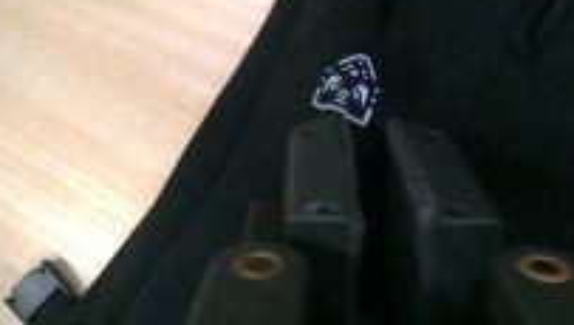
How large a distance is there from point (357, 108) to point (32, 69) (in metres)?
0.108

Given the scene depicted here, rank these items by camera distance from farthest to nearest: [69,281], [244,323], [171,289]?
[69,281] > [171,289] > [244,323]

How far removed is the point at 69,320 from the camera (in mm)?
137

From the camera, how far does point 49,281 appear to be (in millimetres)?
152

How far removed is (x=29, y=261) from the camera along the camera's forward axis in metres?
0.156

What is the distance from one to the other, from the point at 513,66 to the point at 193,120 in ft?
0.276

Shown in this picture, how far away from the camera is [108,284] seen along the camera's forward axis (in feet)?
0.441

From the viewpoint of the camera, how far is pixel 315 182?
0.078 m

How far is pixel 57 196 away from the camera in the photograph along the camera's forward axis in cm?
15.8

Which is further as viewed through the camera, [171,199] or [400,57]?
[171,199]

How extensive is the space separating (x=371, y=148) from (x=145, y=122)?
79 millimetres

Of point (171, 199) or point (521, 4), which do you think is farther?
point (171, 199)

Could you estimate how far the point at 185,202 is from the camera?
12.5 centimetres

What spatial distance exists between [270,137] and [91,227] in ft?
0.224

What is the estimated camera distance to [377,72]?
0.097m

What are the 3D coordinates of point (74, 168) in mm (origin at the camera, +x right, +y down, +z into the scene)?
(-54, 1, 158)

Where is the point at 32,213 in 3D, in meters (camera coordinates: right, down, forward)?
(-0.064, 0.013, 0.158)

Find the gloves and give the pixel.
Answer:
(380,185)
